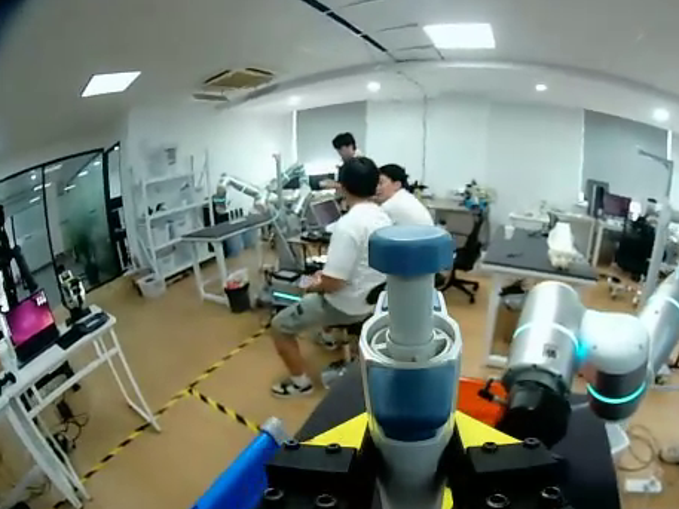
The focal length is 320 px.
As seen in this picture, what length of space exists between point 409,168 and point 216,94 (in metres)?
3.440

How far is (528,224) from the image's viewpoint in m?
3.006

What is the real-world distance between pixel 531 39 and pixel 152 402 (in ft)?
13.947

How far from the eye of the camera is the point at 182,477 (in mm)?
1179

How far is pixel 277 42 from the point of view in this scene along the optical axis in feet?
8.468

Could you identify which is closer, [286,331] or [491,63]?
[286,331]

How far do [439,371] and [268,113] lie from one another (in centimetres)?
650.9

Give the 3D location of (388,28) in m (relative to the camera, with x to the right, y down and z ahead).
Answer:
(0.307, -2.118, 2.365)

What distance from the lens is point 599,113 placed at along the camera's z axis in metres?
3.444

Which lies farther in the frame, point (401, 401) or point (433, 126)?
point (433, 126)

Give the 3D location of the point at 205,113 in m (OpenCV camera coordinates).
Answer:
(-2.305, -2.349, 4.539)

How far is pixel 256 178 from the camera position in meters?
5.729

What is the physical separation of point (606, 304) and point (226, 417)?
3713mm

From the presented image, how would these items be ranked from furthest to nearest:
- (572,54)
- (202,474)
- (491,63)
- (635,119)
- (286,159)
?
(286,159) > (635,119) > (491,63) > (572,54) > (202,474)

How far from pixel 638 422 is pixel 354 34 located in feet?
12.516

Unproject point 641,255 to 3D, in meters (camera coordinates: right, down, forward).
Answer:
(3.572, -0.133, 2.517)

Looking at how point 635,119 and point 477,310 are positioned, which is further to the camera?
point 635,119

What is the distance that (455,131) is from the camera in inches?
182.92

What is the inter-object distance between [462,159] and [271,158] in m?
3.582

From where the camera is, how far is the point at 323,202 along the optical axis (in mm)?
2733

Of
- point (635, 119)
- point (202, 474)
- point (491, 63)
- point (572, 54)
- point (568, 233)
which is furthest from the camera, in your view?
point (635, 119)

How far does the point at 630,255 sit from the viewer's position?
261.1 centimetres

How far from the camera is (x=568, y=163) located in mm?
3898
